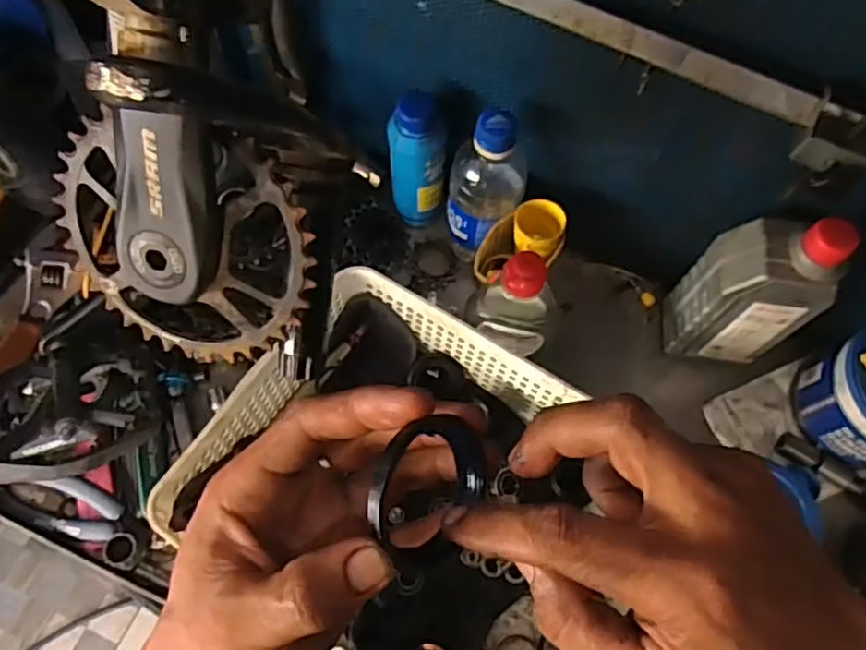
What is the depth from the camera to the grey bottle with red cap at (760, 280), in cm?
52.9
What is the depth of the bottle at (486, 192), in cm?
57.0
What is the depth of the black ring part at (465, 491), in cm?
25.2
